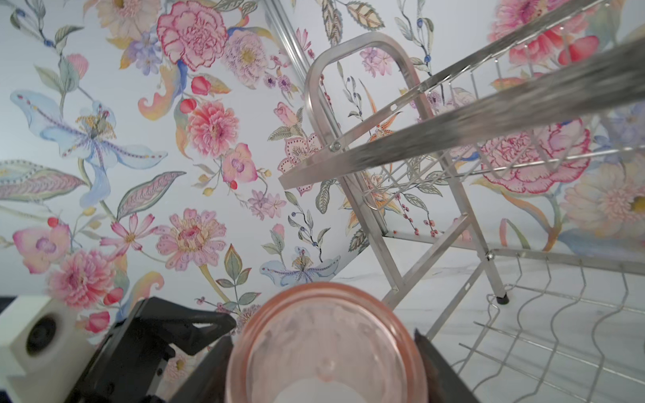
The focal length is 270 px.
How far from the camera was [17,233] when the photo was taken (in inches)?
19.96

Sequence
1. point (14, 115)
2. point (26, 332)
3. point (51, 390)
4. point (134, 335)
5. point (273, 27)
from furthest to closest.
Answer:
point (273, 27), point (14, 115), point (134, 335), point (51, 390), point (26, 332)

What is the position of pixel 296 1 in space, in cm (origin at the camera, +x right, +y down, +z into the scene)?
(-6.7, -47.8, 67.5)

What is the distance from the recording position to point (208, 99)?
658 millimetres

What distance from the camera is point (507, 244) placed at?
0.540 meters

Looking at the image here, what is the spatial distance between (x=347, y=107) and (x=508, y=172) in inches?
15.85

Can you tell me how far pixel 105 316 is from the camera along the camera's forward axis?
567mm

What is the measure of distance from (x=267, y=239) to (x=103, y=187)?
0.376m

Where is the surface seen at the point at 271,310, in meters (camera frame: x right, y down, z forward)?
(-0.017, 0.033, 0.087)

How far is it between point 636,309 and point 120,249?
84.5 centimetres

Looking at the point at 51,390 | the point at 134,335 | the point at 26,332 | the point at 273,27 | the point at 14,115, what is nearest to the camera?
the point at 26,332

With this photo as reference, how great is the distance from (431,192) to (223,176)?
0.514 m

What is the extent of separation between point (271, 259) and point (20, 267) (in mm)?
494

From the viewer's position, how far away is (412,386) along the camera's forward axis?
75 millimetres

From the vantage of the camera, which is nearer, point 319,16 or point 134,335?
point 134,335

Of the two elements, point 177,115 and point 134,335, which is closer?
point 134,335

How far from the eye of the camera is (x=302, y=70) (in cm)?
74.8

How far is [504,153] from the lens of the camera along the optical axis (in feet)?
1.531

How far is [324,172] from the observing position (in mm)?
168

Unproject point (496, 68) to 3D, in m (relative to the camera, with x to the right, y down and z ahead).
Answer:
(0.270, -0.194, 0.413)

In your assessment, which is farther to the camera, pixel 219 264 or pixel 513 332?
pixel 219 264

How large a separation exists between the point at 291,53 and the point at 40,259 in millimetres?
719

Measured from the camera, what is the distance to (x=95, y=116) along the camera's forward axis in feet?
1.834
